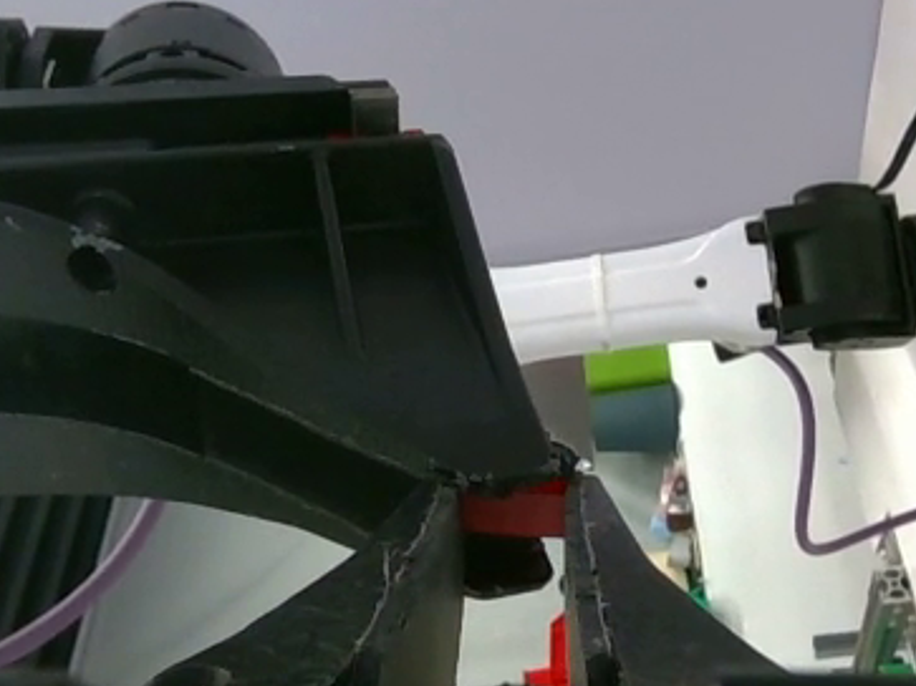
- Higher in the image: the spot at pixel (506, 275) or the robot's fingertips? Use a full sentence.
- The spot at pixel (506, 275) is higher in the image.
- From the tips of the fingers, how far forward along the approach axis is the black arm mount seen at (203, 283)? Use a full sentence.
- Ignoring sideways offset, the black arm mount seen at (203, 283) is ahead of the fingertips along the gripper's axis by 4.1 cm.
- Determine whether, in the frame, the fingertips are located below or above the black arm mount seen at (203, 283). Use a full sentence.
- The fingertips appear below the black arm mount seen at (203, 283) in the frame.
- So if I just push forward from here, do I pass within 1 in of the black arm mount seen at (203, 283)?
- no
